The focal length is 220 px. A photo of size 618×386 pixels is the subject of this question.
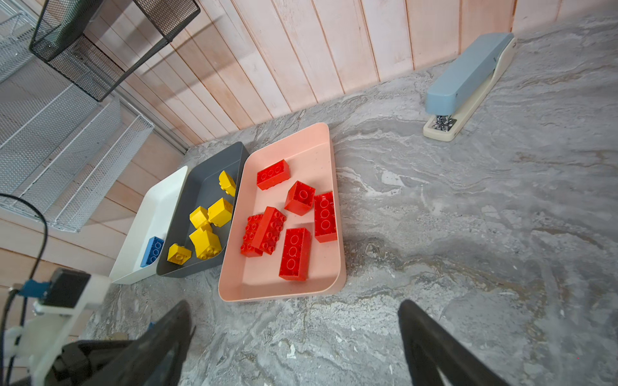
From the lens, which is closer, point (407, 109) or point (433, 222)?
point (433, 222)

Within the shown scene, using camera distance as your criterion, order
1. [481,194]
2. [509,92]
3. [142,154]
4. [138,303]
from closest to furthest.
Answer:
1. [481,194]
2. [509,92]
3. [138,303]
4. [142,154]

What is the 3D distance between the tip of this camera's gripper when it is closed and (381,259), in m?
0.195

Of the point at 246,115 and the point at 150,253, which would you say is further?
the point at 246,115

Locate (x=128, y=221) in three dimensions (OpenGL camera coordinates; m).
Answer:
(-0.526, -0.097, -0.686)

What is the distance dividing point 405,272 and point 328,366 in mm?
125

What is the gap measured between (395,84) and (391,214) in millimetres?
255

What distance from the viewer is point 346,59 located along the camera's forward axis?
1.455 ft

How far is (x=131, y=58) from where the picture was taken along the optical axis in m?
0.575

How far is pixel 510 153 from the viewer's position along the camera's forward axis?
0.245 metres

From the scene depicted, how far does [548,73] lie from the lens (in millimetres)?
270

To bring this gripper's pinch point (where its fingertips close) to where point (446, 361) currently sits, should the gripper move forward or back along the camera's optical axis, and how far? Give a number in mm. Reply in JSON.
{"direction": "back", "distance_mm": 28}

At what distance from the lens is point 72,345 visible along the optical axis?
0.235 meters

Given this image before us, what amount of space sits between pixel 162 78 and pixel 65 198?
387 millimetres

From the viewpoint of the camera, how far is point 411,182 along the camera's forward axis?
28.6 cm

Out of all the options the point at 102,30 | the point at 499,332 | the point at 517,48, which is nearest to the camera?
the point at 499,332

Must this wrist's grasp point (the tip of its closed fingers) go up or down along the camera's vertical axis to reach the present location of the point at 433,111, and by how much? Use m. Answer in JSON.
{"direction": "up", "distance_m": 0.143}

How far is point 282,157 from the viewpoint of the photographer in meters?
0.448

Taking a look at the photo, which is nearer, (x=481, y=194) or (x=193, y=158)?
(x=481, y=194)

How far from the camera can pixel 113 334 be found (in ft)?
1.444

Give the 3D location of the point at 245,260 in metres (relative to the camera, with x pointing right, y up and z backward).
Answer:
(-0.081, -0.110, -0.358)

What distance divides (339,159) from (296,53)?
0.827ft

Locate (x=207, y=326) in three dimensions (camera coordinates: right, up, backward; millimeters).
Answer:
(-135, -200, -335)

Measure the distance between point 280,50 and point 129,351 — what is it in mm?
519

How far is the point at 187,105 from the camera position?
665 millimetres

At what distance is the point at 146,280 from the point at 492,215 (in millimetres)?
619

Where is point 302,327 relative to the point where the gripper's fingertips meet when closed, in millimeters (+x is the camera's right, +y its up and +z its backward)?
(12, -107, -168)
